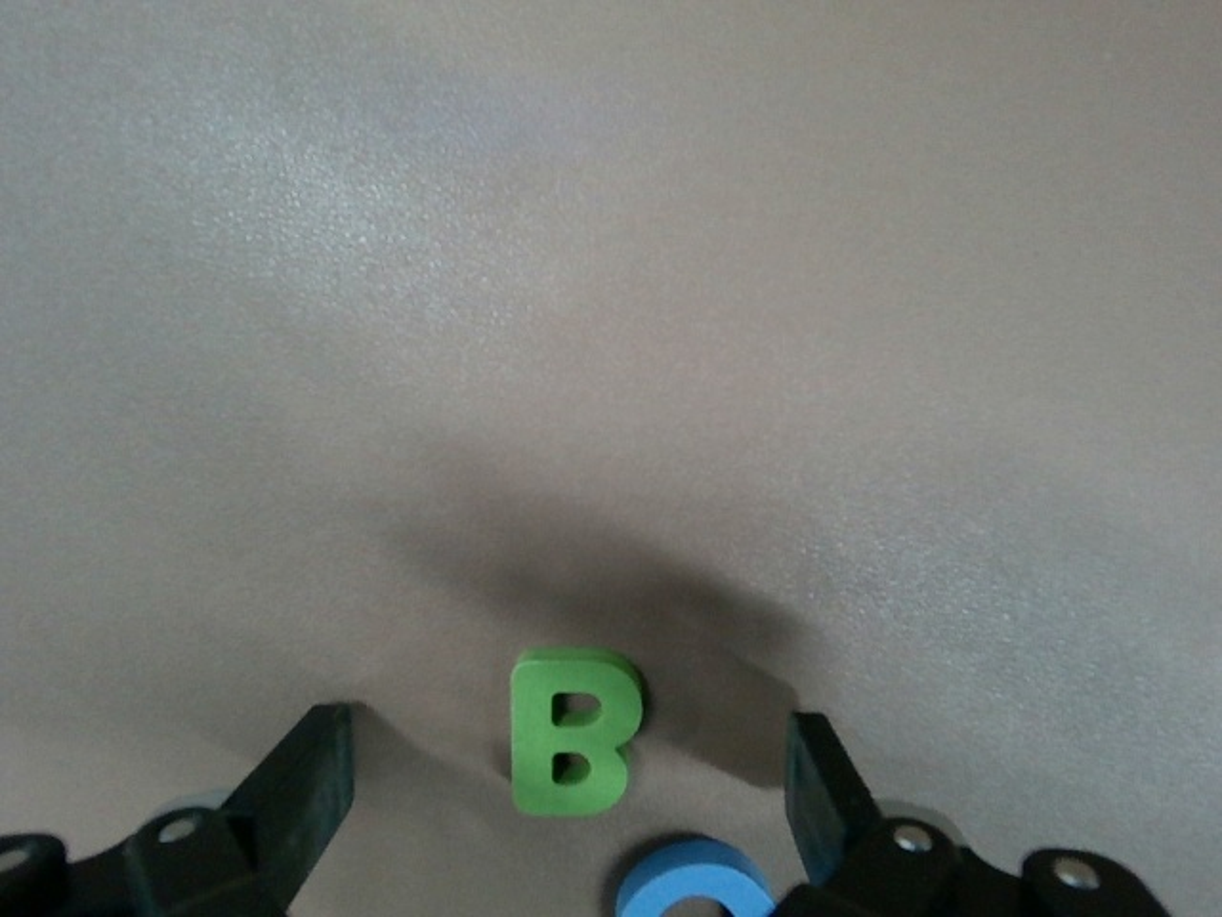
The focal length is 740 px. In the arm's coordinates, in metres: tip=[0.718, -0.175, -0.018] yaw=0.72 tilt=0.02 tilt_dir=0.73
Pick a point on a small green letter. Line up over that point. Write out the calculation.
Small green letter: at (569, 763)
Going straight down, the gripper lands at: (570, 746)
Gap right in the picture ≈ 0.000 m
Gap up in the picture ≈ 0.005 m, ignoring height (the point only appears below the landing spot because of the viewpoint)
Picture right, in the arm's axes = (cos(yaw), sin(yaw)) = (cos(0.72), sin(0.72)) = (0.752, 0.659)
Picture up, in the arm's axes = (-sin(yaw), cos(yaw)) = (-0.659, 0.752)
Move = gap right · picture right + gap up · picture up = 0.000 · (0.752, 0.659) + 0.005 · (-0.659, 0.752) = (-0.003, 0.004) m
Target = tip + move = (0.718, -0.175) + (-0.003, 0.004) = (0.715, -0.171) m
Distance to move = √((-0.003)² + 0.004²) = 0.005 m
Lined up to begin with (within 0.02 m)? 0.005 < 0.02, so yes
